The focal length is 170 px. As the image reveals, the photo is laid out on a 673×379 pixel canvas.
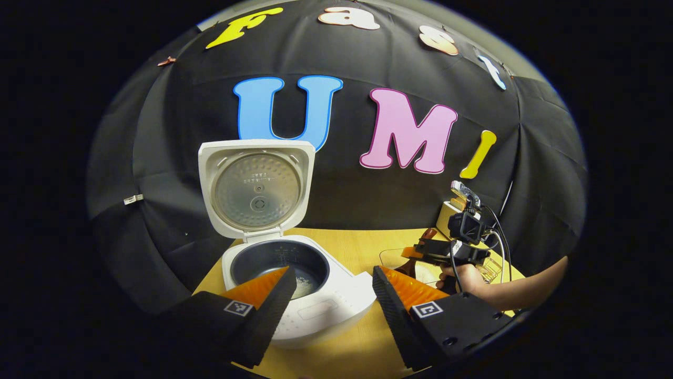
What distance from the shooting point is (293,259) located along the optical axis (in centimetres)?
41.0

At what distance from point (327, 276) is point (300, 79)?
1.891 ft

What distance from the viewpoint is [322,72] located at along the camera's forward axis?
0.378 meters

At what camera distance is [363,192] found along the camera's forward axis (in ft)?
2.029

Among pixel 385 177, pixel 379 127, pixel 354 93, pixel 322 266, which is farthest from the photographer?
pixel 385 177

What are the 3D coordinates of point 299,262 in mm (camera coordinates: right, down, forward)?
(-97, 204, 409)

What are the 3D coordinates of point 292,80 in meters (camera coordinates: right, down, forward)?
(-0.128, -0.383, 0.380)

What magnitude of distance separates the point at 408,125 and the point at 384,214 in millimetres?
416

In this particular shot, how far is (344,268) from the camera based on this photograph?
0.322 m

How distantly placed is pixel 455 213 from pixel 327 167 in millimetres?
606

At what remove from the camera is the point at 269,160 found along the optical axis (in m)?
0.313

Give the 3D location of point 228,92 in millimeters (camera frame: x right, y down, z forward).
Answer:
(-340, -369, 357)

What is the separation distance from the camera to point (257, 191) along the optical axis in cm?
33.3

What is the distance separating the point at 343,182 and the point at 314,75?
1.379 feet

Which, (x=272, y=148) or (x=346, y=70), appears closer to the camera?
(x=272, y=148)

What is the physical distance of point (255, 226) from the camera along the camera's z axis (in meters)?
0.371

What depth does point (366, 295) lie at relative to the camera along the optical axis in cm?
20.9

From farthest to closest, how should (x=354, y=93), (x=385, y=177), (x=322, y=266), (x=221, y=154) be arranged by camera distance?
(x=385, y=177) > (x=354, y=93) > (x=322, y=266) > (x=221, y=154)

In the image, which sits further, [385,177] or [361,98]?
[385,177]

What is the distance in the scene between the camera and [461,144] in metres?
0.516

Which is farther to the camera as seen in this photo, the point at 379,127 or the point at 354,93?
the point at 379,127

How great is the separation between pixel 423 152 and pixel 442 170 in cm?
14.5

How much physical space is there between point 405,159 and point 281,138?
1.377 ft
